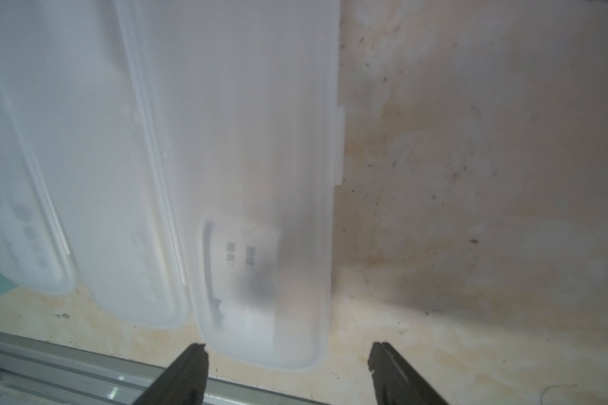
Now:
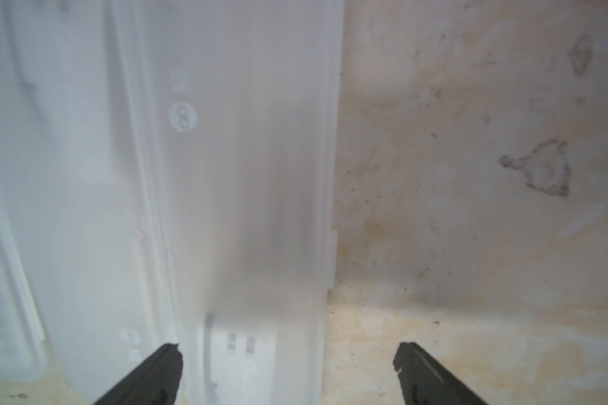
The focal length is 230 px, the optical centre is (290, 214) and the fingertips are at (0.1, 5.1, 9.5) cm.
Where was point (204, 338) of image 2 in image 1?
[204, 246]
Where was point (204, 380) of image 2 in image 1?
[207, 294]
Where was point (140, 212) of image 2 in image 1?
[132, 104]
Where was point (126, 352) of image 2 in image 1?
[135, 263]
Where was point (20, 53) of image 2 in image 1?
out of view
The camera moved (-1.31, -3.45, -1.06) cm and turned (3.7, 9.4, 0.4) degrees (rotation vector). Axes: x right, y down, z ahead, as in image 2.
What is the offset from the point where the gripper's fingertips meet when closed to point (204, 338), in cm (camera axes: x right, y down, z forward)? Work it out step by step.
In image 1: (204, 246)
Lens distortion: small, but non-square pixels can throw off triangulation
Depth ≈ 12.0 cm
Right of the camera ≈ -4.5 cm
Down from the camera ≈ 6.0 cm
Offset = (right, down, depth) - fingertips = (-4.5, 6.0, 12.0) - (0.1, 5.1, 9.5) = (-4.6, 0.9, 2.5) cm
Would closing now pinch that exact spot? no
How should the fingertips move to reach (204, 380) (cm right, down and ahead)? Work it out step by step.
In image 1: (207, 294)
Lens distortion: small, but non-square pixels can throw off triangulation
Depth ≈ 12.6 cm
Right of the camera ≈ -4.7 cm
Down from the camera ≈ 8.5 cm
Offset = (right, down, depth) - fingertips = (-4.7, 8.5, 12.6) - (0.1, 5.1, 9.5) = (-4.8, 3.4, 3.1) cm
Would closing now pinch that exact spot? no
